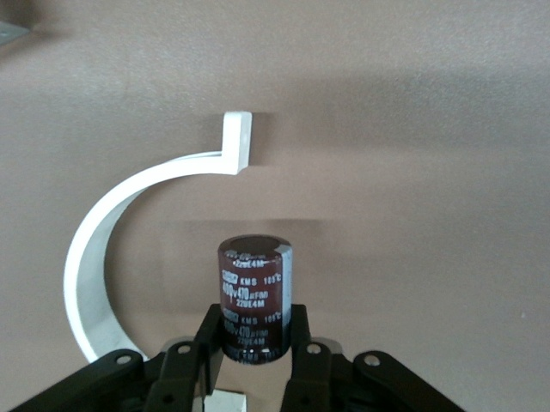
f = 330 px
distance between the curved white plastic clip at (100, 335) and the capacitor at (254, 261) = 12 centimetres
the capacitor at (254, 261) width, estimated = 3 centimetres
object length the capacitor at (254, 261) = 5 centimetres
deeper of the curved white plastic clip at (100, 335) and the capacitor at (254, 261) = The curved white plastic clip
